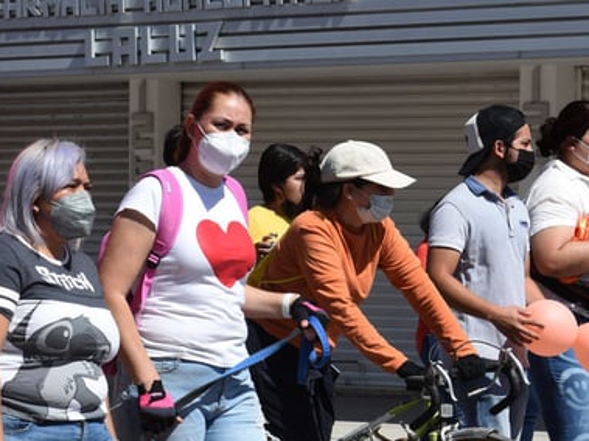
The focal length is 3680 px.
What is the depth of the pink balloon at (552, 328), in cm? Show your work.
Edges: (552, 299), (552, 357)
Real size ~ 24.3 cm
Size in pixels = 357 - 299 = 58 px
Depth = focal length * real size / size in pixels = 3680 * 24.3 / 58 = 1541.8 cm
